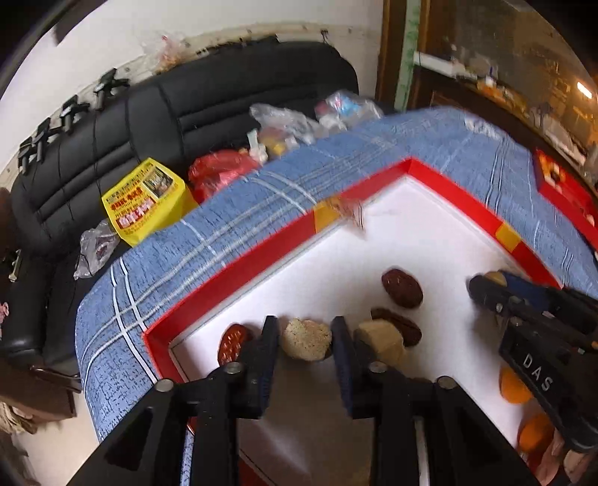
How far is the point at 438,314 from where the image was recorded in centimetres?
12.9

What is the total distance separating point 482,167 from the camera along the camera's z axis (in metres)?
0.242

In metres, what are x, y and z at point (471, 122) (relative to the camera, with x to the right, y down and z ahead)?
(0.395, -0.329, 0.342)

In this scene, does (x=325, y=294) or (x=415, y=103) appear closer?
(x=325, y=294)

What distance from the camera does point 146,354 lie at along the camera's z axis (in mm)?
109

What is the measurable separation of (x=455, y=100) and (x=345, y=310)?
1029 millimetres

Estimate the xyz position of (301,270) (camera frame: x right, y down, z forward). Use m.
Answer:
(0.001, 0.003, 0.147)

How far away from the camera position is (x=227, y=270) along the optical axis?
11.7cm

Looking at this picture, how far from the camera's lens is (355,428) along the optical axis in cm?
9.5

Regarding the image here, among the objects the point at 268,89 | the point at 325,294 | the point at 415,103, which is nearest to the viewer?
the point at 325,294

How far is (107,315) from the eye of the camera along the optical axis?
12.0cm

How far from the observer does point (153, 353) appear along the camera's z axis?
0.301ft

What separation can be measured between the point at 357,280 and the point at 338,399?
2.89 inches

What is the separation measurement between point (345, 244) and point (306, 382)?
0.311 feet

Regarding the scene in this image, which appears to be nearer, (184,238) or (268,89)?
(184,238)

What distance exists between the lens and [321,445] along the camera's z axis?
0.091 meters

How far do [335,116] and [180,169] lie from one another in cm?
61.4
